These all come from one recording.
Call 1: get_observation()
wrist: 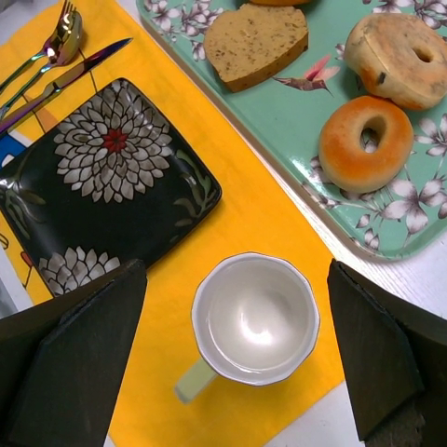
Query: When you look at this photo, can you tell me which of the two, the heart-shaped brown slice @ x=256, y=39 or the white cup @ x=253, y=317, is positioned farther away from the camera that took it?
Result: The heart-shaped brown slice.
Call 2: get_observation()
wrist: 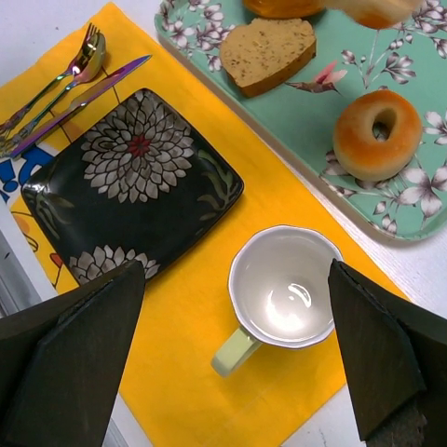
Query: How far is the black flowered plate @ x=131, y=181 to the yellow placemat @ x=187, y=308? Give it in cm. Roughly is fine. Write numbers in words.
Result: Sixteen centimetres.
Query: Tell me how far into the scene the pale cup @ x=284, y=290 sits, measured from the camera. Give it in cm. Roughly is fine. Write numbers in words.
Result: Thirty-four centimetres.
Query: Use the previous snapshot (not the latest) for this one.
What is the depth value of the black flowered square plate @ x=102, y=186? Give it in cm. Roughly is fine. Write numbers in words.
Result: Thirty-nine centimetres.
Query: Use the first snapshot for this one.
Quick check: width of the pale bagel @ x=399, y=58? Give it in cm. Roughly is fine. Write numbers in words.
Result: Eleven centimetres.
